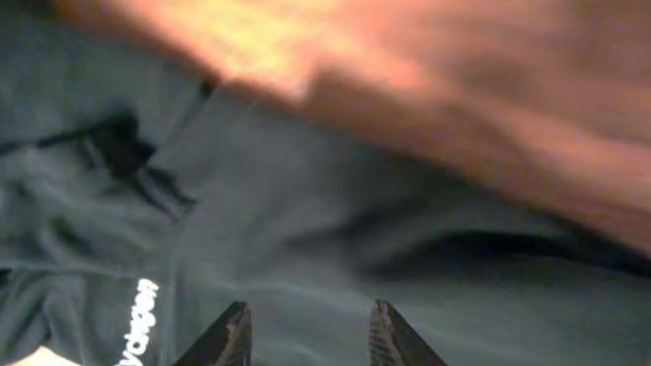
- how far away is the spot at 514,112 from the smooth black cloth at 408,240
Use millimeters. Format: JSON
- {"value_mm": 74}
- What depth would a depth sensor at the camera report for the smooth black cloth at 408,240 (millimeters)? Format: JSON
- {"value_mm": 170}
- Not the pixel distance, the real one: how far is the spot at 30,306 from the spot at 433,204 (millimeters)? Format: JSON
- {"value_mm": 220}
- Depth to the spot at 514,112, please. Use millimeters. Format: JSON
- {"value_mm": 174}
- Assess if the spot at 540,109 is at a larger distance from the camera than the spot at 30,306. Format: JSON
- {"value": false}
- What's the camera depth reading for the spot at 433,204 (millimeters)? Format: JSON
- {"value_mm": 172}
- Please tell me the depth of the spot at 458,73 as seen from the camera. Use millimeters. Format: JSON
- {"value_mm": 177}
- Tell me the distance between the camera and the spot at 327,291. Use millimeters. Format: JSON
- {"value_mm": 173}
